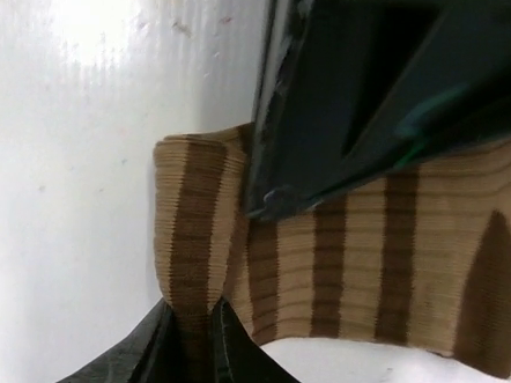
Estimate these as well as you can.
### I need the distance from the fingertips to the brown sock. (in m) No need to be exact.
0.09 meters

